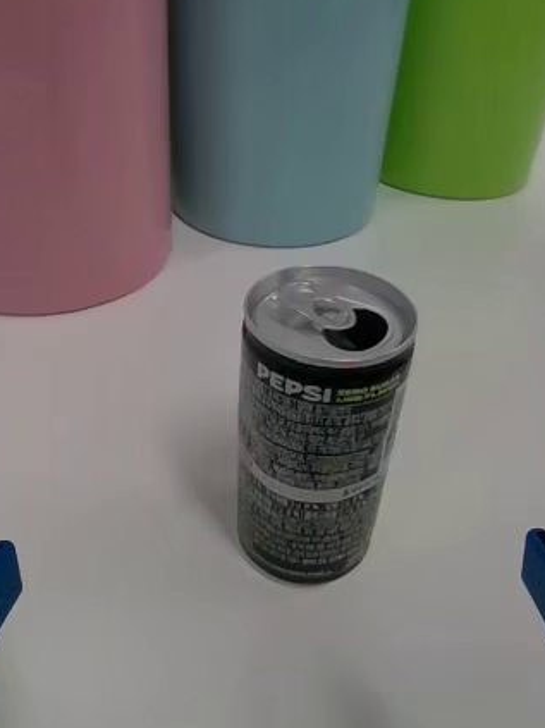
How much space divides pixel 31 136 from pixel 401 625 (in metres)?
0.262

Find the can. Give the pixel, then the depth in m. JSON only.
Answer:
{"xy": [320, 446], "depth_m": 0.199}

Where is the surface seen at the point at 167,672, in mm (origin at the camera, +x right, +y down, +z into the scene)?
(-33, 97, 213)

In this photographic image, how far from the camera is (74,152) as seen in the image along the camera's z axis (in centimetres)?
32.5

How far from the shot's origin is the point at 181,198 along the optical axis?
45.4 centimetres

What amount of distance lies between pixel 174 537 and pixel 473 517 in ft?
0.386

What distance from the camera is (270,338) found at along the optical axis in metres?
0.192

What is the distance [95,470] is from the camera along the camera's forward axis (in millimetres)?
283

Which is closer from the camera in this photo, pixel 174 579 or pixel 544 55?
pixel 174 579

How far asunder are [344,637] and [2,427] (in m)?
0.175

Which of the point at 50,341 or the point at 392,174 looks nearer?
the point at 50,341

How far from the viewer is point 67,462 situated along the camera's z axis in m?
0.287

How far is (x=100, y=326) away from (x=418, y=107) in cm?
28.0

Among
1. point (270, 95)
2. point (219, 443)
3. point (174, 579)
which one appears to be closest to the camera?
point (174, 579)

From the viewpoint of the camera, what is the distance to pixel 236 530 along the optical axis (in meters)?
0.259

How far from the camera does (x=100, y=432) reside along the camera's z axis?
30.1cm

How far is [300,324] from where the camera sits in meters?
0.199

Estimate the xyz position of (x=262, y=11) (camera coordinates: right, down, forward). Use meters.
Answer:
(-0.005, -0.186, 0.355)
